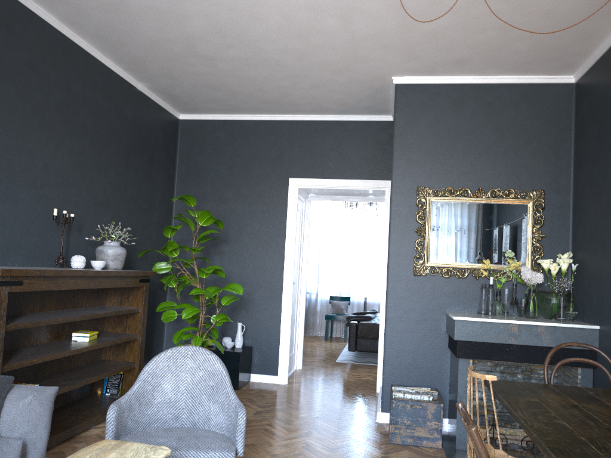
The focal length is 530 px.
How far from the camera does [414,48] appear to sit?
4074 mm

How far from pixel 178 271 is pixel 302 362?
77.6 inches

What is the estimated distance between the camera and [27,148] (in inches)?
145

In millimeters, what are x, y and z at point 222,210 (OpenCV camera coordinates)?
(-954, -306, 6066)

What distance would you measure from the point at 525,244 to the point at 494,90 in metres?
1.35

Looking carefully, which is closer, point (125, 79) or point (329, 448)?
point (329, 448)

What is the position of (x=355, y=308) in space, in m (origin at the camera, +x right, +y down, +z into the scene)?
(0.97, 1.38, 10.27)

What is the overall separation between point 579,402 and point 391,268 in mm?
2315

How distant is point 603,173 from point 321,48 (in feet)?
7.50

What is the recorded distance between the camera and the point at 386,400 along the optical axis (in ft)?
14.8

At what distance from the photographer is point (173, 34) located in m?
4.05

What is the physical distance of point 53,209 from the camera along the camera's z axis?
3998mm

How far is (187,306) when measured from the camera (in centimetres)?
495

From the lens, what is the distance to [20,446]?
2.39m

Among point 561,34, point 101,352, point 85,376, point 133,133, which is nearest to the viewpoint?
point 561,34

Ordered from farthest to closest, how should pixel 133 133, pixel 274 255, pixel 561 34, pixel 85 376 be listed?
pixel 274 255 → pixel 133 133 → pixel 85 376 → pixel 561 34

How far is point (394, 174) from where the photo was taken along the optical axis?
183 inches

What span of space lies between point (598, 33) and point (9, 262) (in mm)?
4334

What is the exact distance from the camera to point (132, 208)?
520cm

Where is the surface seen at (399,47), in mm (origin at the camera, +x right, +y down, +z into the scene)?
(723, -1462, 4068)

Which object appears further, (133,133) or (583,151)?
(133,133)

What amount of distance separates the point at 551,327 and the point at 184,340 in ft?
12.8

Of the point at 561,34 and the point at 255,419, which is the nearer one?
the point at 561,34
